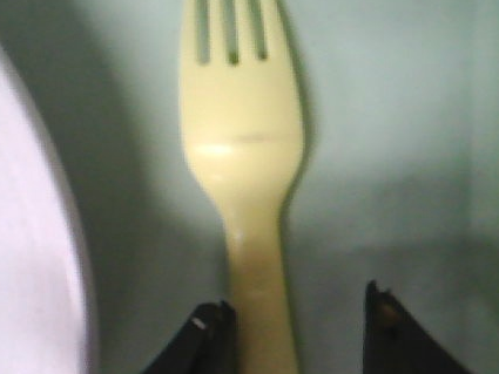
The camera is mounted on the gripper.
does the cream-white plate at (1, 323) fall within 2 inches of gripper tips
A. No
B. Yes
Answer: A
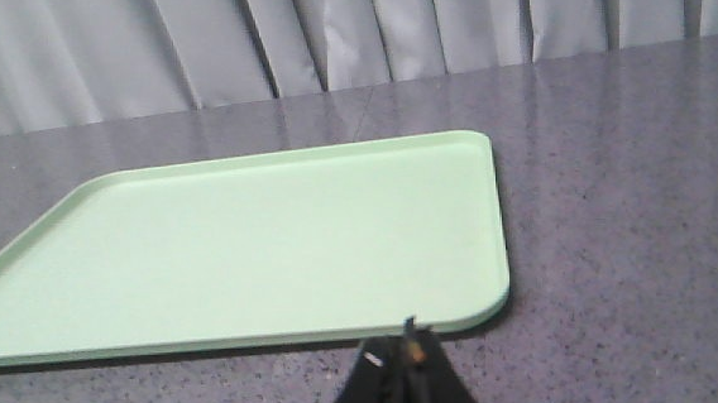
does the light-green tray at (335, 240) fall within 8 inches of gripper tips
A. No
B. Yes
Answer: A
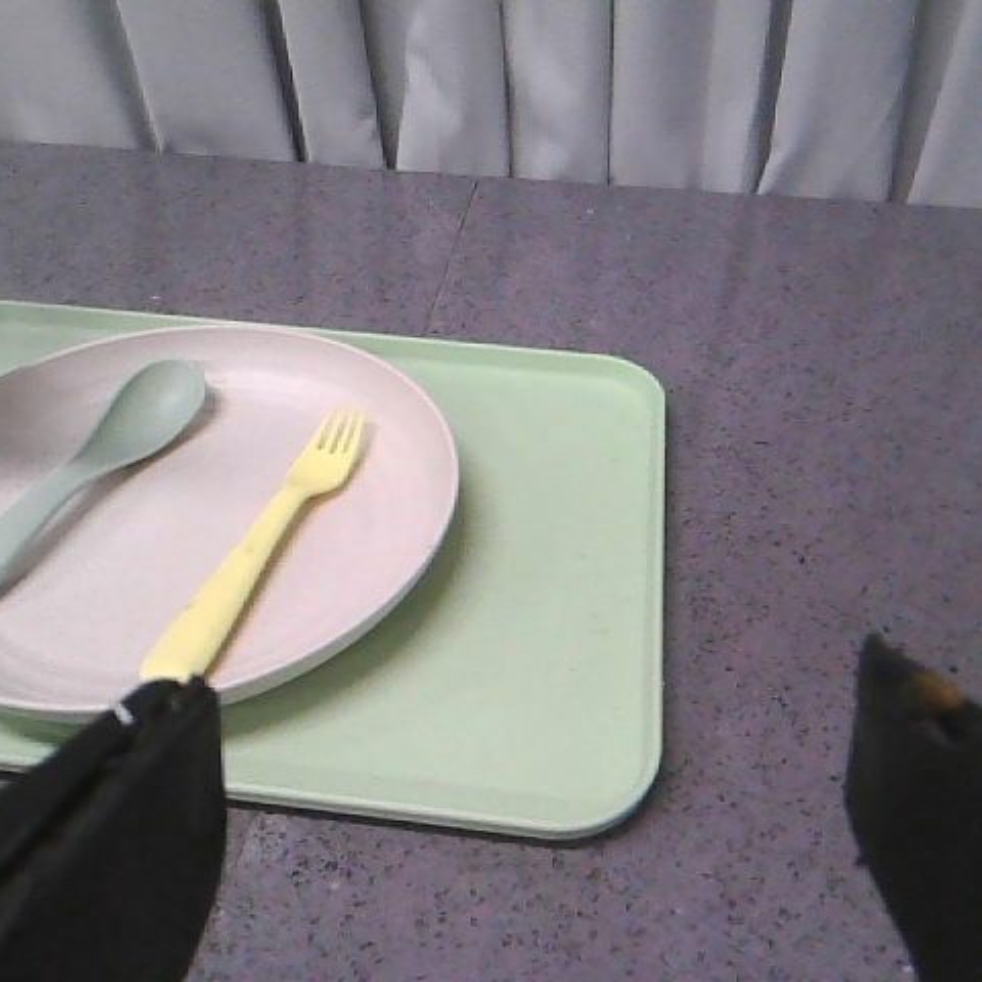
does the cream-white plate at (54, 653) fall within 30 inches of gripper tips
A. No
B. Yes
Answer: B
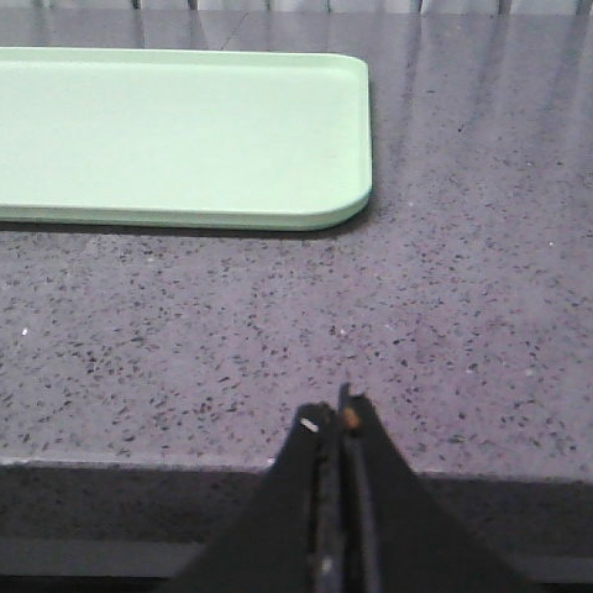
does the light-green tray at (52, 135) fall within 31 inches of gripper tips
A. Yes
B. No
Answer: A
